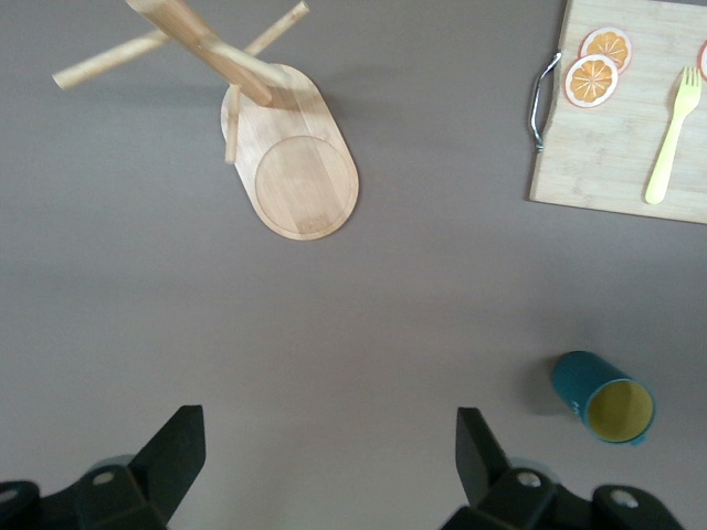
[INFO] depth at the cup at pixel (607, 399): 55.2 centimeters
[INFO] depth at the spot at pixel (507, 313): 56.8 centimeters
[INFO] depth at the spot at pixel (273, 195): 53.5 centimeters
